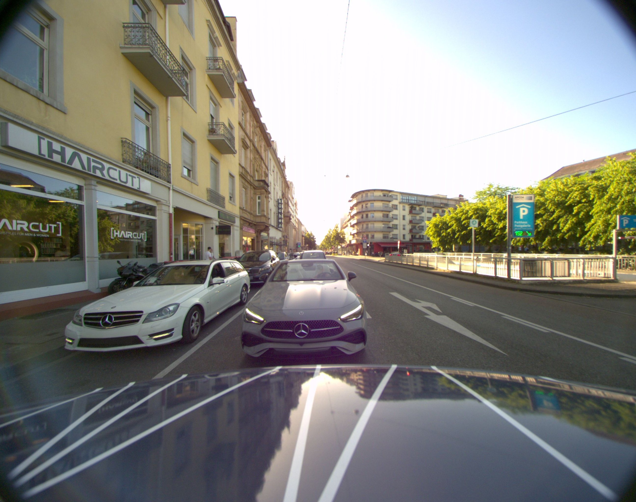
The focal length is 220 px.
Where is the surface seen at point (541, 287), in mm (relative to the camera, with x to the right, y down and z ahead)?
(9277, 1402, 9333)

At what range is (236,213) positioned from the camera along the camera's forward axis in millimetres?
18462

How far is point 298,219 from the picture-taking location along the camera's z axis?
7871cm

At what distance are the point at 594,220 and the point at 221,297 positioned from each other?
77.2 ft

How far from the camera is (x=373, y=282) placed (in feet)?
37.7

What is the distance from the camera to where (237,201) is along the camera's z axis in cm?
1859

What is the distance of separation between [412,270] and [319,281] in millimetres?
14946

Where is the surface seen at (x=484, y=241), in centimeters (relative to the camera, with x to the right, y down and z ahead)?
(2066, -156, 2792)

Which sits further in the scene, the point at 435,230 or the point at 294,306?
the point at 435,230

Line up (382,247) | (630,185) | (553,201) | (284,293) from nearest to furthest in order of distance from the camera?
1. (284,293)
2. (630,185)
3. (553,201)
4. (382,247)

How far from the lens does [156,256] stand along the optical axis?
9561mm

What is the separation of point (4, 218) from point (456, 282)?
19854 millimetres

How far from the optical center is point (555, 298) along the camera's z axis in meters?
7.78

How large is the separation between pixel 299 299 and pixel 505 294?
899 centimetres

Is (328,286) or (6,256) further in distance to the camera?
(6,256)

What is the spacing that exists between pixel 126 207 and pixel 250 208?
12.6m

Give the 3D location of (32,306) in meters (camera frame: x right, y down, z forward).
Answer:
(-6.92, 1.27, 5.38)

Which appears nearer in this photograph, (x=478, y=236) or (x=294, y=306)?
(x=294, y=306)

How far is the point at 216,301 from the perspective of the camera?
16.0 ft

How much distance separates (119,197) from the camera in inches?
309

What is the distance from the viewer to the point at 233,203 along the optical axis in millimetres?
17873

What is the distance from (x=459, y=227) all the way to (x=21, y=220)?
3654 cm

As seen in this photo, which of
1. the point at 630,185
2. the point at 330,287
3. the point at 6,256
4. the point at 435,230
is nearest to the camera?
the point at 330,287
